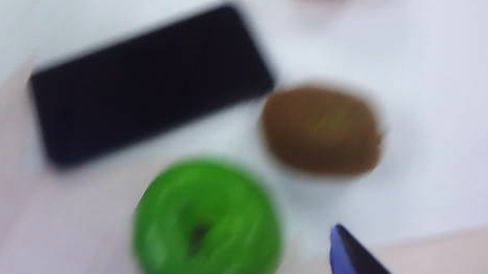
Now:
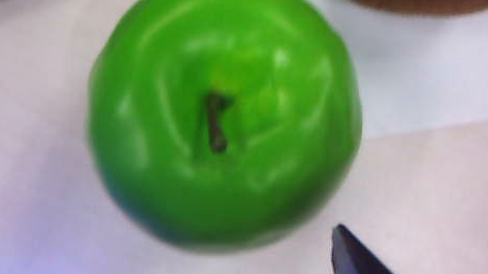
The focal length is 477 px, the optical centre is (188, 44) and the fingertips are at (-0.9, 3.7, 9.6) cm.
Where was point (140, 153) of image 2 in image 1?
[160, 255]
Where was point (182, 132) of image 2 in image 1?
[182, 244]
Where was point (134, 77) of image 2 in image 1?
[157, 215]
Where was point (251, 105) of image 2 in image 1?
[216, 231]
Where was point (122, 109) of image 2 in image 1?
[151, 232]
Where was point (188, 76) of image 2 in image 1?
[185, 214]
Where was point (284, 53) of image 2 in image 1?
[233, 204]
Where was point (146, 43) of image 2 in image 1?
[163, 197]
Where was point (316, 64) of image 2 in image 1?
[249, 210]
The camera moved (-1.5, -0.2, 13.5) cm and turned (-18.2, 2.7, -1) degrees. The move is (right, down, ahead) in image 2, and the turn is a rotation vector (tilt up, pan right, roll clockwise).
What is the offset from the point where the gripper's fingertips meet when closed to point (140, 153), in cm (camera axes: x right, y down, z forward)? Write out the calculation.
In image 1: (160, 255)
Lens distortion: small
Without the rotation = (160, 255) rotated by (18.2, -2.7, 1) degrees = (138, 91)
Parallax in y = 91 - 153 = -62 px
Pixels from centre = 91 - 44 = 47 px
Depth = (focal length × move down - pixels from centre × move ahead) / parallax = (477 × (-0.2) - 47 × 13.5) / (-62) = (-95.4 - 634.5) / (-62) = -729.9 / (-62) = 11.8 cm
Right of the camera = (x - centre x) × depth / focal length = (140 - 188) × 11.8 / 477 = -1.2 cm
Down from the camera = (y - centre y) × depth / focal length = (153 - 44) × 11.8 / 477 = 2.7 cm
From the fingertips = (right, down, depth) - fingertips = (-1.2, 2.7, 11.8) - (-0.9, 3.7, 9.6) = (-0.3, -1.0, 2.2) cm
Between the fingers? no
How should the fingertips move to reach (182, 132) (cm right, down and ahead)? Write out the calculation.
In image 1: (182, 244)
Lens distortion: too large to triangulate
Estimated depth ≈ 11.6 cm
Right of the camera = (x - centre x) × depth / focal length = (182 - 188) × 11.6 / 477 = -0.1 cm
Down from the camera = (y - centre y) × depth / focal length = (132 - 44) × 11.6 / 477 = 2.1 cm
From the fingertips = (right, down, depth) - fingertips = (-0.1, 2.1, 11.6) - (-0.9, 3.7, 9.6) = (0.8, -1.6, 2.0) cm
Between the fingers? no
